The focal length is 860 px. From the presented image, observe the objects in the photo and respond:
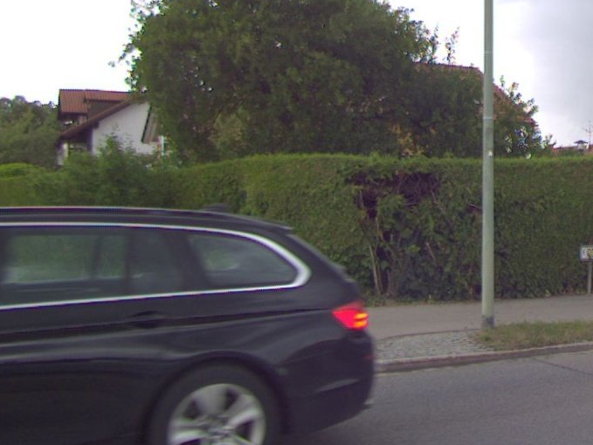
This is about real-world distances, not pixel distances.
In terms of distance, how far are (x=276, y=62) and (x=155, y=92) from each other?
2244 mm

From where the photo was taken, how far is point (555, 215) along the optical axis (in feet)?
40.2

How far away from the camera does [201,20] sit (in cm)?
1767

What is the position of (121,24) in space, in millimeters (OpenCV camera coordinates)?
(-3362, -3788, 18109)

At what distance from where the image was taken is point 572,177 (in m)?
12.3

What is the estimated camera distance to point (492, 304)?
36.0 ft

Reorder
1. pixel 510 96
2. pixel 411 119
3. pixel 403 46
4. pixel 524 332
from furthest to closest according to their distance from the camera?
pixel 411 119, pixel 403 46, pixel 510 96, pixel 524 332

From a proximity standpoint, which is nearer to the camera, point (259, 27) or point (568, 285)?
point (568, 285)

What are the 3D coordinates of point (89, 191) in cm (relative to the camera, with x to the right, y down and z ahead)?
(-307, -47, 1419)

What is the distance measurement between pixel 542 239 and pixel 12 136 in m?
55.4

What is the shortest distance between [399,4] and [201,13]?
4.19 meters

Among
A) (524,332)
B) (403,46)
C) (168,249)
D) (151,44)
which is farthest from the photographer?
(403,46)

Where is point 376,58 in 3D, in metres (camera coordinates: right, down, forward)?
(1.68, -3.30, 17.96)

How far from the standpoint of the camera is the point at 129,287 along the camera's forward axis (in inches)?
198

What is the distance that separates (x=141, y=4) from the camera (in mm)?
16851

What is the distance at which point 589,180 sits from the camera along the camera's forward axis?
12.4 m

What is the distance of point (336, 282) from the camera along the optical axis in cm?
512

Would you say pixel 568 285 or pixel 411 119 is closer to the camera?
pixel 568 285

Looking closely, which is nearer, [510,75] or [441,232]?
[441,232]

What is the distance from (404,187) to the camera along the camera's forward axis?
1220 centimetres

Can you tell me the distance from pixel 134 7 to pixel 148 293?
43.5 ft

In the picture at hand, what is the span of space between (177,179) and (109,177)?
1.06 m

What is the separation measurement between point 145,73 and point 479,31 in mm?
8554
